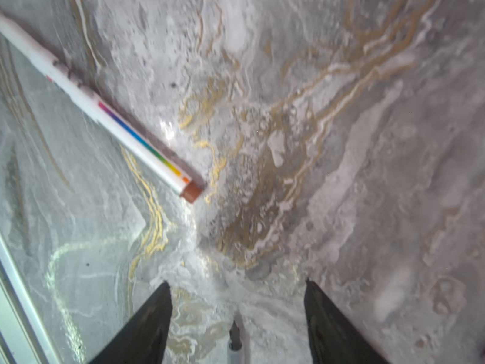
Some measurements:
Between the white pen at (43, 59) and the brown cap at (192, 191), which would max() with key set to pixel x return, the white pen at (43, 59) or the brown cap at (192, 191)? Return JSON. Answer: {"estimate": "the brown cap"}
For an observer opposite the camera and looking at it, does the brown cap at (192, 191) appear to the right of the white pen at (43, 59)? Return JSON. Answer: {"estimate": "no"}
